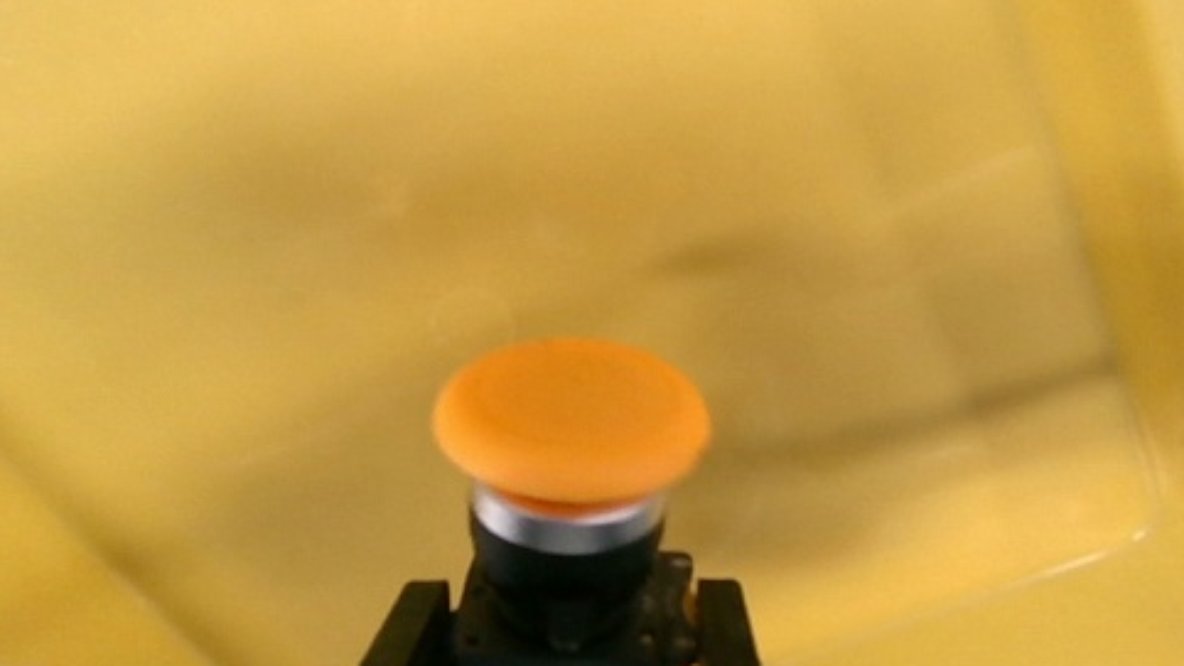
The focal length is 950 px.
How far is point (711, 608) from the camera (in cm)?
14.7
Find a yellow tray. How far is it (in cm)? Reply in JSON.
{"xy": [281, 67], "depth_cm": 15.9}
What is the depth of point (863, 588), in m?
0.214
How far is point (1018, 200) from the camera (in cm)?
17.0
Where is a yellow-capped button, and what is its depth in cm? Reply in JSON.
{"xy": [576, 423], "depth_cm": 13.3}
